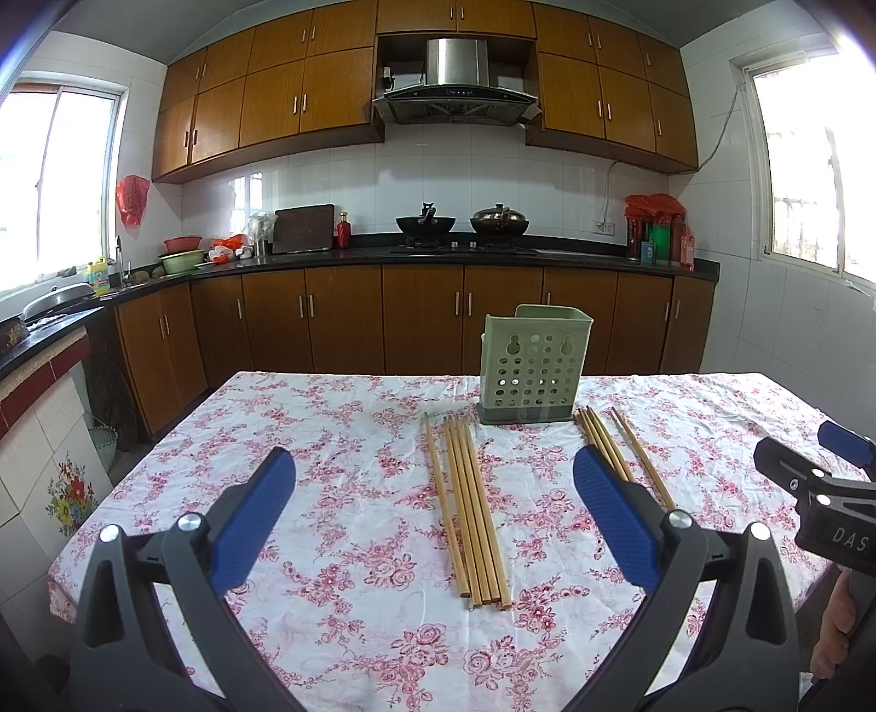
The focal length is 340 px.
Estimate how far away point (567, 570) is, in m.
0.203
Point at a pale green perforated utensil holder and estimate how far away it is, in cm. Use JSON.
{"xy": [534, 352], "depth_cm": 37.5}
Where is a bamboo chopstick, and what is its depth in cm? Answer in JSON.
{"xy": [430, 441], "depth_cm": 36.9}
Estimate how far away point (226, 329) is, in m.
1.534
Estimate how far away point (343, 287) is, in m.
1.465
